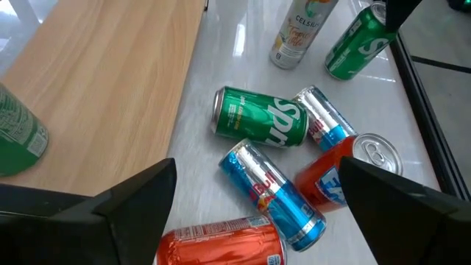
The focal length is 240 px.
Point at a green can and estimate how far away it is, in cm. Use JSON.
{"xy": [262, 118], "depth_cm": 29.2}
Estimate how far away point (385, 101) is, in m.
0.448
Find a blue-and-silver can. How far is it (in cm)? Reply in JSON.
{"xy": [255, 176], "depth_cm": 27.0}
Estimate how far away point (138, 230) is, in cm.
7.1
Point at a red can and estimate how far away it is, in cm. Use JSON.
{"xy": [241, 241], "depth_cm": 22.4}
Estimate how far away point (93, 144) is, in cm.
25.1
